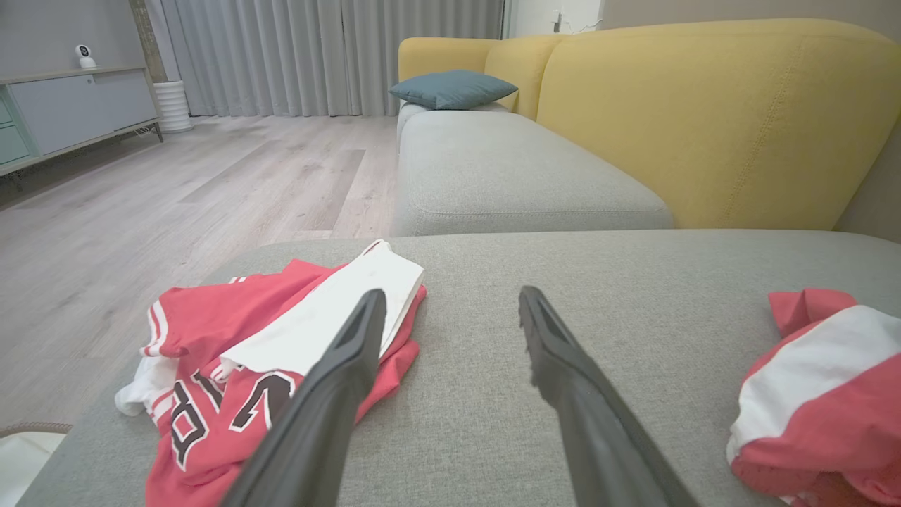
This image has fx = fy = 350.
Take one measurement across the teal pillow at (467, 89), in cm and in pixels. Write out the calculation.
Real size: about 65.0 cm
Edges: (389, 89), (517, 89)
Size in pixels = 517 - 389 = 128 px
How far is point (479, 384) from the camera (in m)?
0.25
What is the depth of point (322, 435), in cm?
6.5
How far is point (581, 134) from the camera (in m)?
1.15
